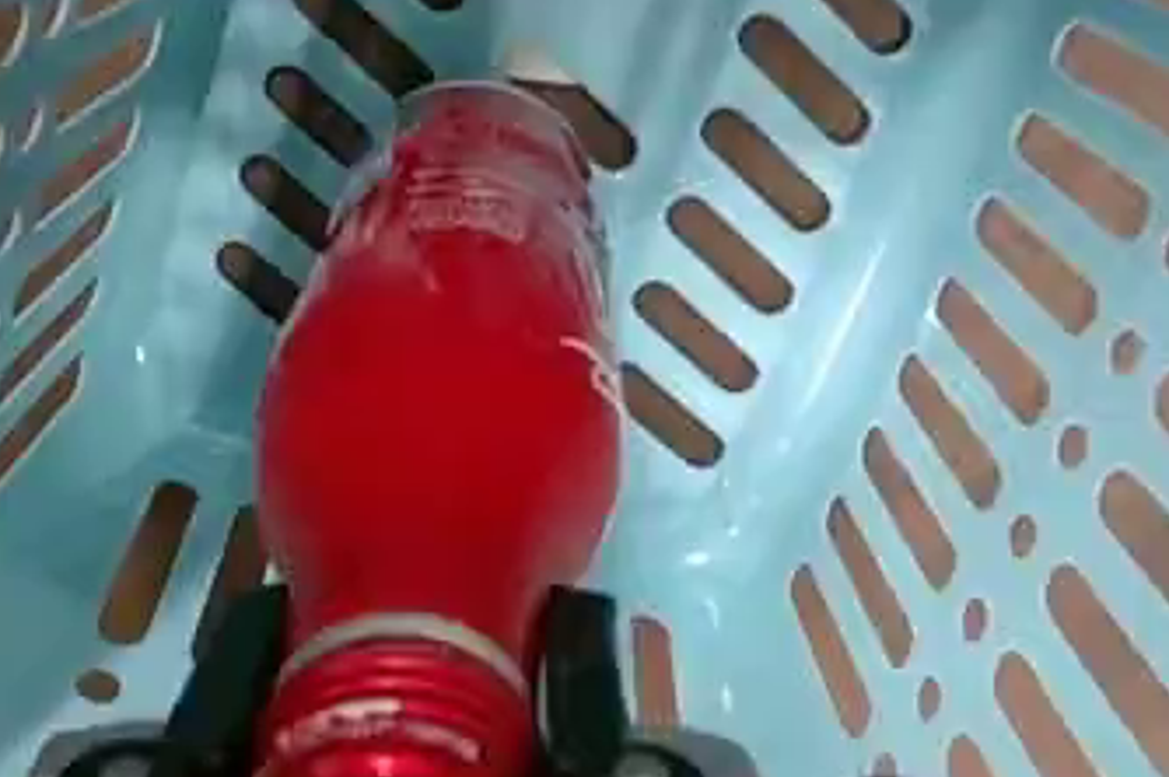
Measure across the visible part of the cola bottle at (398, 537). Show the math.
Actual size ~ 4.1 cm
Edge pixels: (262, 531), (597, 547)
Size in pixels = sqrt((597 - 262)**2 + (547 - 531)**2) = 335 px
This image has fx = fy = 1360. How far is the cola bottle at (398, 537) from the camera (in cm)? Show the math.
Distance from the camera = focal length * actual size / size in pixels = 1360 * 4.1 / 335 = 16.6 cm
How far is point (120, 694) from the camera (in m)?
0.264
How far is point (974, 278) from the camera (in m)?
0.283
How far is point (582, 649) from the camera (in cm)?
13.3
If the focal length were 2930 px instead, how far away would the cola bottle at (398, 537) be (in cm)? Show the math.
Distance from the camera = focal length * actual size / size in pixels = 2930 * 4.1 / 335 = 35.9 cm
